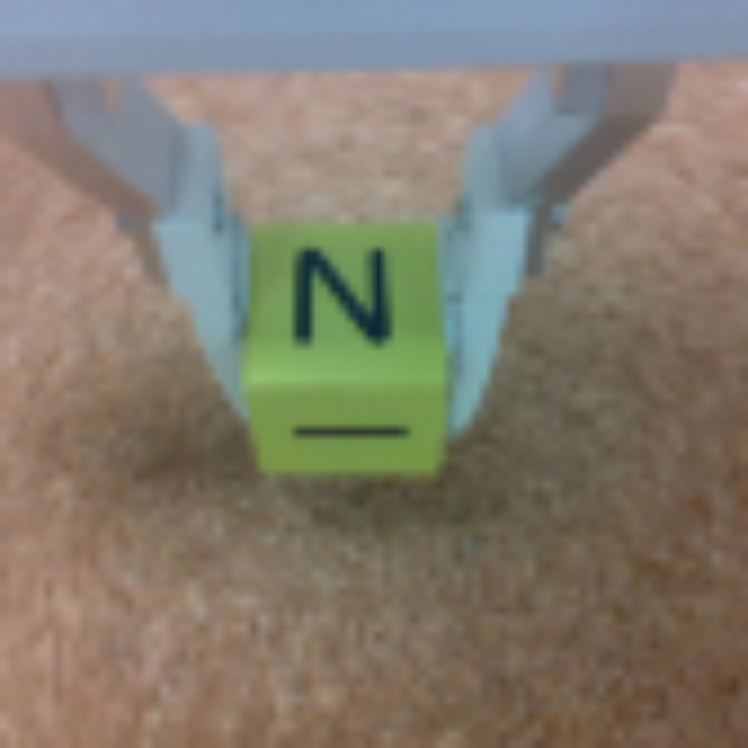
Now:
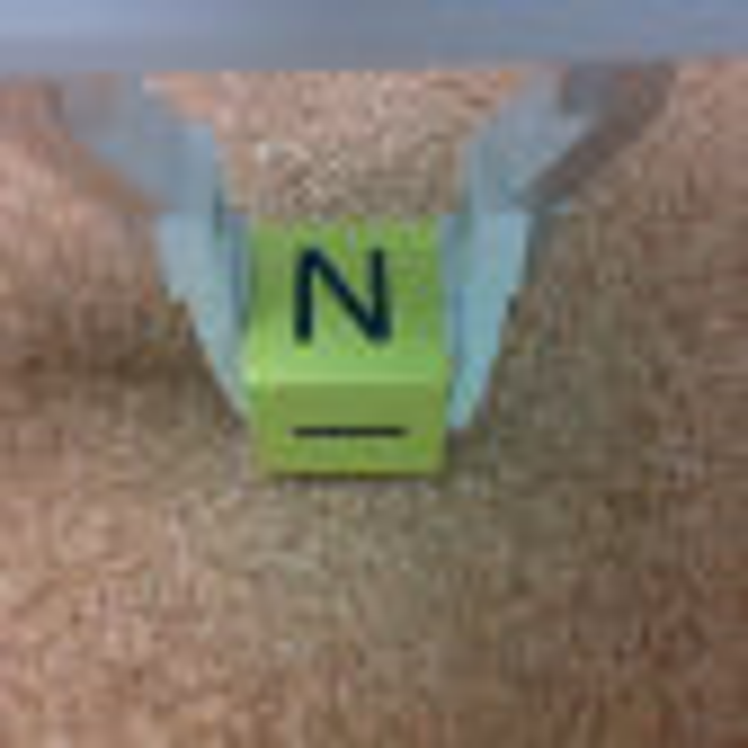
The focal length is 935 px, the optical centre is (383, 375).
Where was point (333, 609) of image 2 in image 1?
[368, 561]
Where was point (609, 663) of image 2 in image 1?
[573, 700]
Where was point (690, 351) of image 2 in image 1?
out of view
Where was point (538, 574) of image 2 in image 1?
[547, 602]
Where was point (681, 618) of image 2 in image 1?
[654, 691]
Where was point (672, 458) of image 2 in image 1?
[714, 554]
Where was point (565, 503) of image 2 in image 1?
[598, 553]
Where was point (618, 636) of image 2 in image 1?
[591, 682]
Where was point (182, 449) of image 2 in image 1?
hidden
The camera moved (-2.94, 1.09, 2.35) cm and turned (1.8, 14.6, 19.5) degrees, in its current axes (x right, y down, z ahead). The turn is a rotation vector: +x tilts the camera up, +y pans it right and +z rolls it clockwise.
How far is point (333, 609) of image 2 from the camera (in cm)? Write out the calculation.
In image 1: (368, 561)
Lens distortion: small
Corrected for the turn = (368, 561) rotated by (-1.8, -14.6, -19.5) degrees = (199, 632)
Shift in x = 199 - 333 = -134 px
Pixels from centre = 199 - 383 = -184 px
Depth = (focal length * move right - pixels from centre * move ahead) / shift = (935 * (-2.94) - (-184) * 2.35) / (-134) = (-2748.9 - (-432.4)) / (-134) = -2316.5 / (-134) = 17.3 cm
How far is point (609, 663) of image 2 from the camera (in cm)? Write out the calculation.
In image 1: (573, 700)
Lens distortion: small
Corrected for the turn = (573, 700) rotated by (-1.8, -14.6, -19.5) degrees = (437, 681)
Shift in x = 437 - 609 = -172 px
Pixels from centre = 437 - 383 = 54 px
Depth = (focal length * move right - pixels from centre * move ahead) / shift = (935 * (-2.94) - 54 * 2.35) / (-172) = (-2748.9 - 126.9) / (-172) = -2875.8 / (-172) = 16.7 cm
